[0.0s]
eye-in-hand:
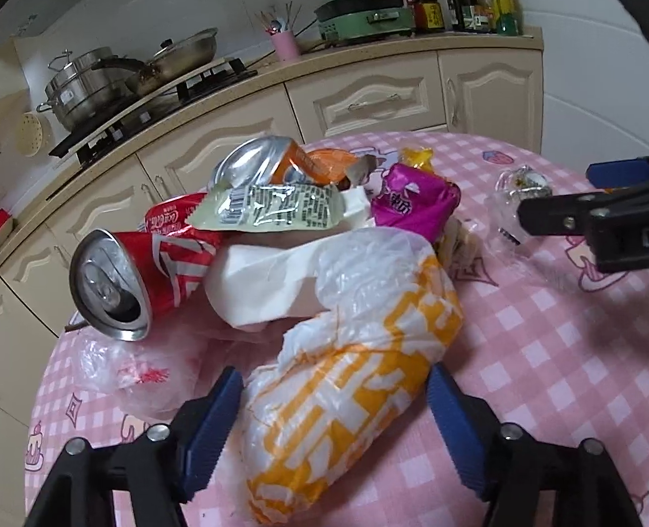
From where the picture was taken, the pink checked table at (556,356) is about 0.111 m away.
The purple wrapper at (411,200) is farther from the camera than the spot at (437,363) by 0.026 m.
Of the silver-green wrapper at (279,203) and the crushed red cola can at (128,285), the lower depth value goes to the crushed red cola can.
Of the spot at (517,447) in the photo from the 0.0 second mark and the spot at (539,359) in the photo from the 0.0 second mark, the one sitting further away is the spot at (539,359) in the photo from the 0.0 second mark.
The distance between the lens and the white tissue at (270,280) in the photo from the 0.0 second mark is 0.133 m.
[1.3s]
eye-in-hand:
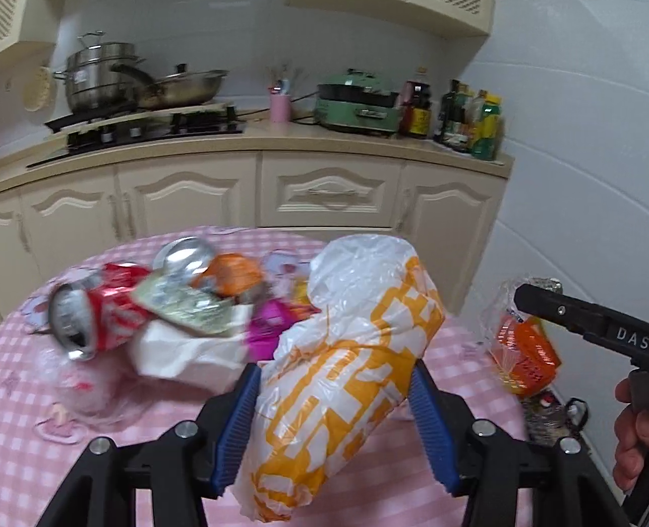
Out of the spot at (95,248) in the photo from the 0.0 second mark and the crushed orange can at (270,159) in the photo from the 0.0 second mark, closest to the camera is the spot at (95,248) in the photo from the 0.0 second mark.
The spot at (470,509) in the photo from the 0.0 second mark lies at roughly 0.079 m from the camera.
